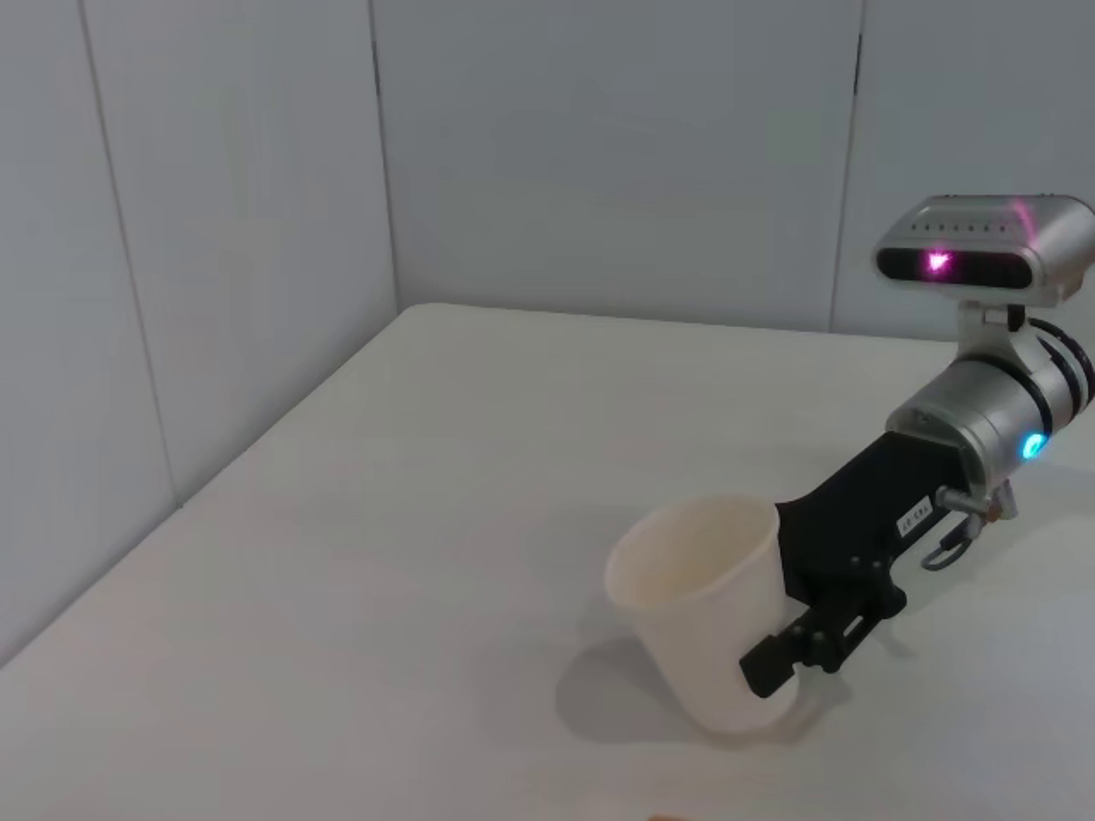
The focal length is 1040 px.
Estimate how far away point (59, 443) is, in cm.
53.0
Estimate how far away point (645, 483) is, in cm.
65.7
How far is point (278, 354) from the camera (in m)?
0.74
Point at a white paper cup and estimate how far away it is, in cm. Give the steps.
Location: (693, 577)
Edge pixels: (686, 504), (712, 731)
Apparent size = √((712 - 686)² + (731 - 504)²) = 228 px
Real size ≈ 9.9 cm
Depth = focal length × real size / apparent size = 1040 × 9.9 / 228 = 45.2 cm
